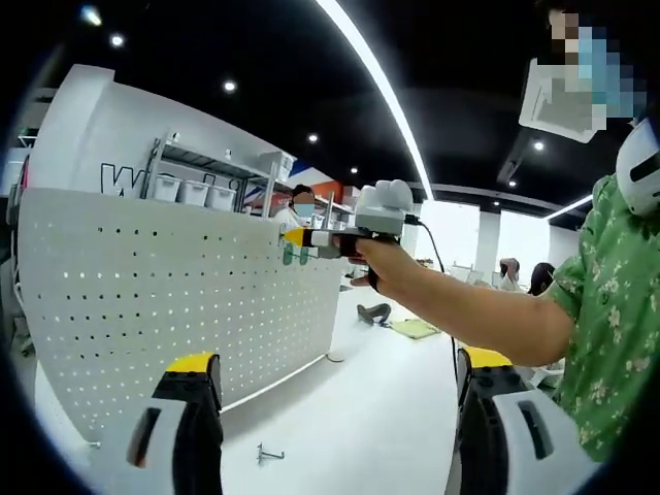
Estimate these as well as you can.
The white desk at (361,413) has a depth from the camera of 14.8in.
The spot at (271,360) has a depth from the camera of 16.4in.
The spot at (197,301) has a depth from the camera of 10.3in.
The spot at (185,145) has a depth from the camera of 60.2in.
